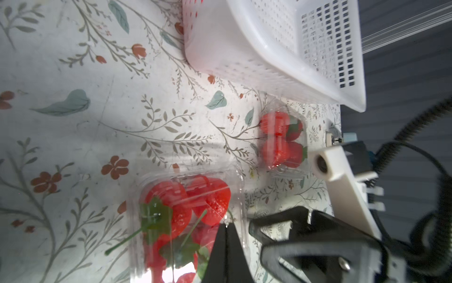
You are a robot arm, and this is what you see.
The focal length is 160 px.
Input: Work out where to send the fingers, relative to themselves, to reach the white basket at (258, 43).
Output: right: 0.016 meters, up: 0.093 meters, forward: 0.028 meters
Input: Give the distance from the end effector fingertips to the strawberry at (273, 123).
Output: 0.158 meters
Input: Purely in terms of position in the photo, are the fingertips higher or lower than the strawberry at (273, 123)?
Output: lower
